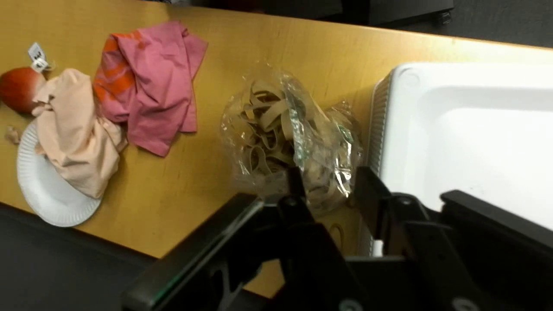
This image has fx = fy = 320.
### How wide does the pink cloth at (164, 86) measure (inches)? Reply in plain English.
It measures about 6.7 inches.

### Where along the depth axis is the peach cloth at (79, 133), counting from the camera (inches)? Reply in plain English.
20.8 inches.

### For my depth test, please say which of the pink cloth at (164, 86) and the paper plate is the farther object. Reply in plain English.
It's the paper plate.

